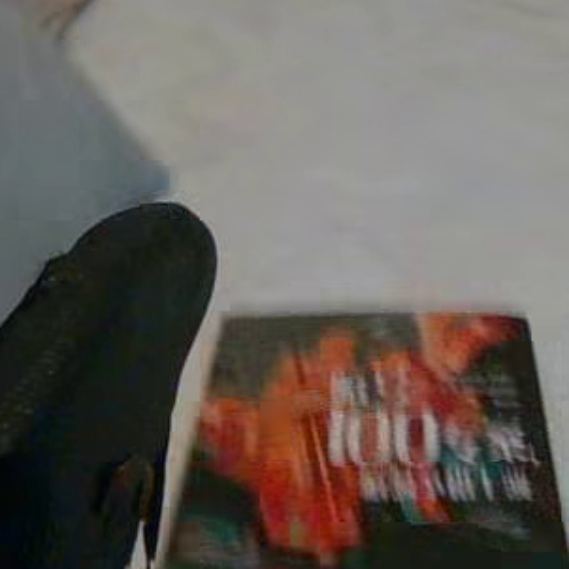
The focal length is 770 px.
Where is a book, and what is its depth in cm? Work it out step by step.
Position in the image: (372, 483)
Endpoints: (185, 476), (556, 476)
Span in the image = 556 - 185 = 371 px
Real span ≈ 14.5 cm
Depth = focal length × real span / span in the image = 770 × 14.5 / 371 = 30.1 cm
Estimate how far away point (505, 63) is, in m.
0.620
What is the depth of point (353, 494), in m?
0.290
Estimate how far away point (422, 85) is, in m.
0.586
